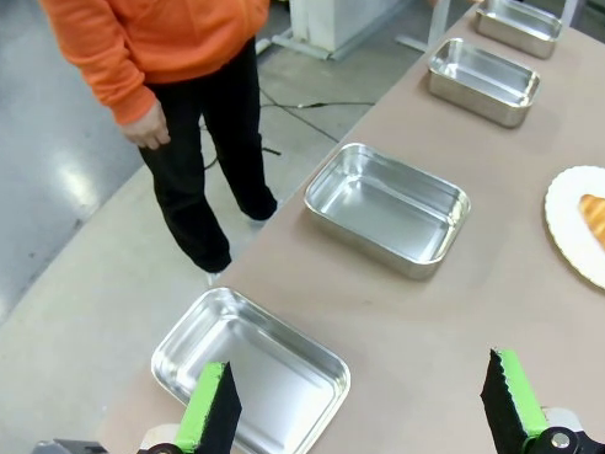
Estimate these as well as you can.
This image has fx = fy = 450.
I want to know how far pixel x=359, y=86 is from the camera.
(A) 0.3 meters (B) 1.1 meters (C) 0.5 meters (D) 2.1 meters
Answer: D
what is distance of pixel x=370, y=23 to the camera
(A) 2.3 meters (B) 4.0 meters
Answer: A
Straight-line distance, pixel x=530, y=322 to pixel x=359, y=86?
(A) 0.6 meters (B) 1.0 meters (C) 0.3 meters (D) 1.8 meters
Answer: D
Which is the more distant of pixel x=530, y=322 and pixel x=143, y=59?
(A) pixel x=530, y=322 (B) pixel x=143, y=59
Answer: B
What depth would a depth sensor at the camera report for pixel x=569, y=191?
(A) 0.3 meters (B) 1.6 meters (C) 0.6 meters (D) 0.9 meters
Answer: C
